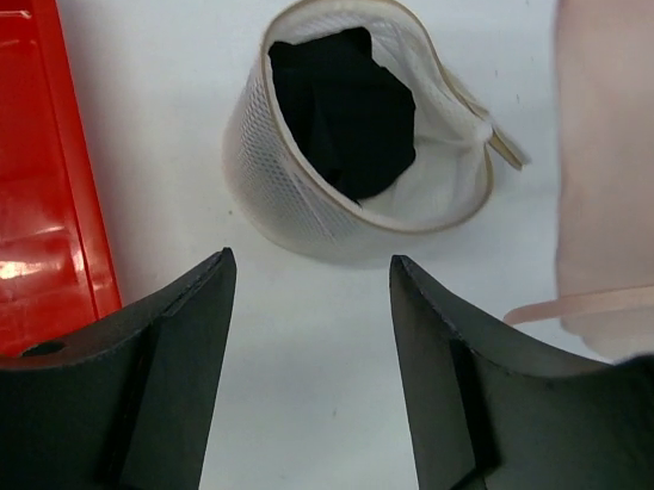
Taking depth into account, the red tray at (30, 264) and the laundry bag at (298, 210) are 18.6 centimetres apart.
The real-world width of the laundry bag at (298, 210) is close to 18.2 centimetres.
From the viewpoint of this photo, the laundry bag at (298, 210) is 31.2 centimetres away.
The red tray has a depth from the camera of 31.3 centimetres.
